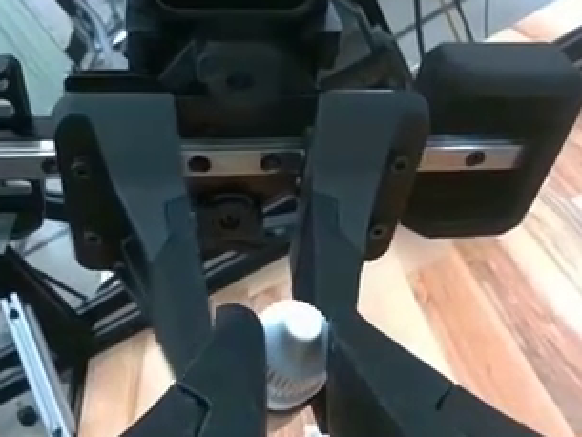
- Distance of point <73, 195> from the lens, in cm?
- 15.8 cm.
- in the picture how much farther away point <54, 338> is than point <308, 350>
Report lengths in cm.
- My estimate is 48.7 cm.
- I'm trying to figure out how much farther back point <554, 369> is than point <100, 113>. Any idea, in cm?
- Approximately 23.3 cm.
- please estimate depth for point <355, 336>
Report lengths in cm.
- Roughly 9.3 cm.
- Check whether the distance from the camera to point <428, 376> exceeds 20 cm. Answer yes or no.
- no
- Length of the straight line joining point <54, 338> and point <100, 113>, in cm?
- Around 50.2 cm.
